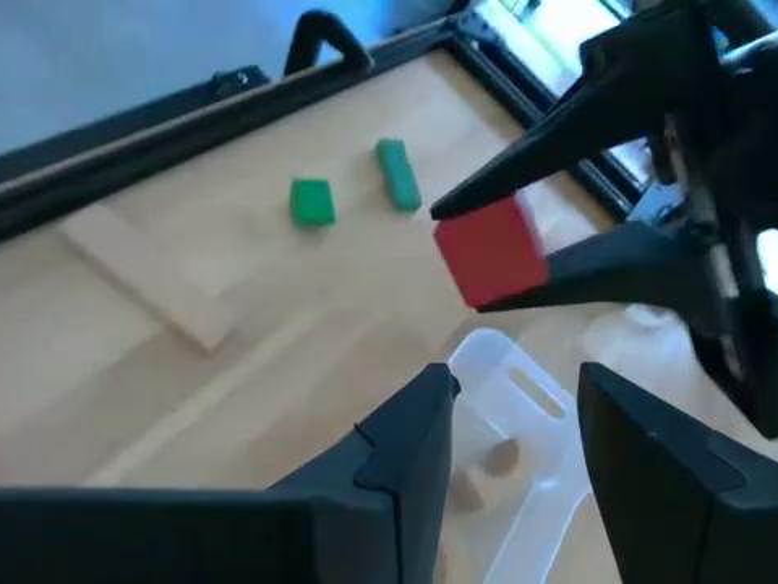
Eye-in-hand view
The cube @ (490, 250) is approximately 1.2in in width.
